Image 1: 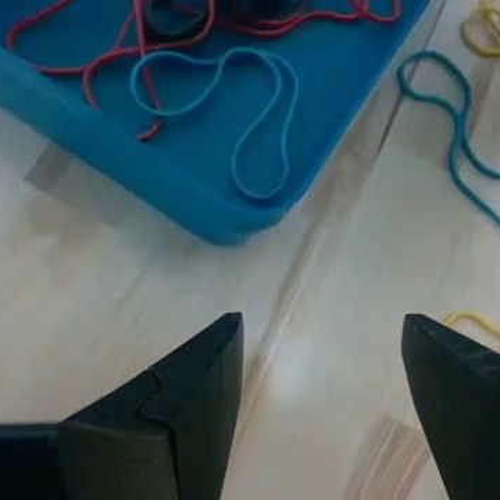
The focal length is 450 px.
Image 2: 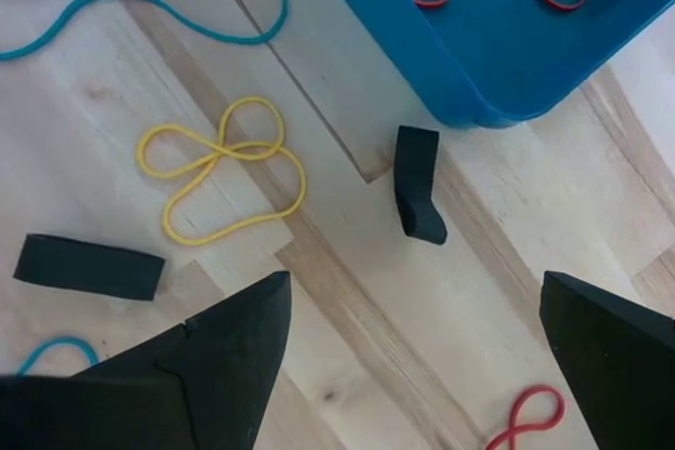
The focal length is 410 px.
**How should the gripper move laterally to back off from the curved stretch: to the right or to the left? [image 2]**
right

